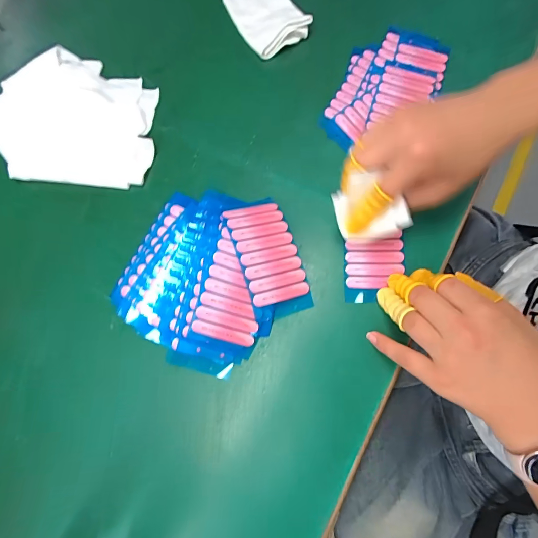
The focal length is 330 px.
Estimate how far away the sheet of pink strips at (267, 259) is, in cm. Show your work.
Endpoints: (251, 204), (285, 316)
True size ≈ 10.2 cm
Apparent size = √((285 − 251)² + (316 − 204)²) = 117 px
Distance from the camera = focal length × true size / apparent size = 330 × 10.2 / 117 = 28.8 cm
